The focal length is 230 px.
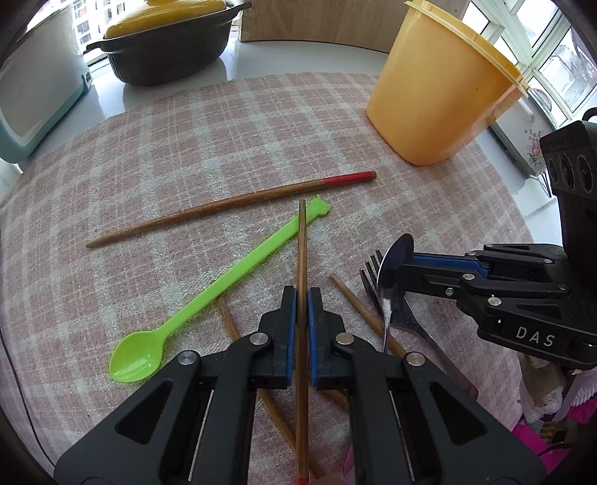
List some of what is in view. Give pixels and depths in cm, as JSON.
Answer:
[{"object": "green spoon", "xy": [209, 298], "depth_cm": 11.5}, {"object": "wooden chopstick", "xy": [302, 261], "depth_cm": 13.0}, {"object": "fork", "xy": [371, 272], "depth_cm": 14.6}, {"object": "yellow container", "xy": [444, 89], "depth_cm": 11.9}]

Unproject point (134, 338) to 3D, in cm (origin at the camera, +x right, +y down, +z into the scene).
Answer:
(-9.2, 5.7, 9.4)

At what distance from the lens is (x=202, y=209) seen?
134 mm

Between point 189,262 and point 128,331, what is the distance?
0.196 feet

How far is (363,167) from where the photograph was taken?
0.181m

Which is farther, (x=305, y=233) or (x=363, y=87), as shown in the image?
(x=363, y=87)

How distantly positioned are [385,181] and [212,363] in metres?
0.178

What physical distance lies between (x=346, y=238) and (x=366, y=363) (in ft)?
0.315

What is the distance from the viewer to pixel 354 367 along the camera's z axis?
6.5 cm

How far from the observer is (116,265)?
11.0 cm

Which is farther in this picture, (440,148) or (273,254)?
(440,148)

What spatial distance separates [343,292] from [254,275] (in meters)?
0.055

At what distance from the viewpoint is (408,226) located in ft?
0.553

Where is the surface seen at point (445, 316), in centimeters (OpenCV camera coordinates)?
(11.5, 6.3, 14.7)

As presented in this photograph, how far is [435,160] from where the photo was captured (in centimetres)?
19.7

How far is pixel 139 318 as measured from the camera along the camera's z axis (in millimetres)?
104

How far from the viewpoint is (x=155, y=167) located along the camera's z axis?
0.460ft

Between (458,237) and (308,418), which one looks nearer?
(308,418)
